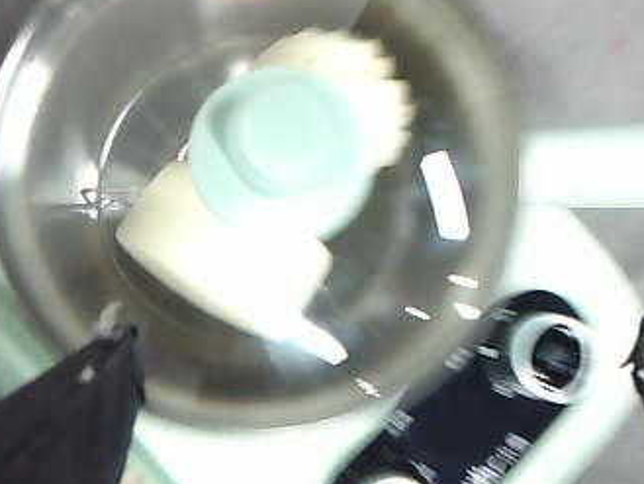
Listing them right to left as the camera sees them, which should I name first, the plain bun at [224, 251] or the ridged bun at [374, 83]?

The ridged bun.

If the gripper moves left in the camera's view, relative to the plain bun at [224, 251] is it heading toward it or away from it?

Toward it.

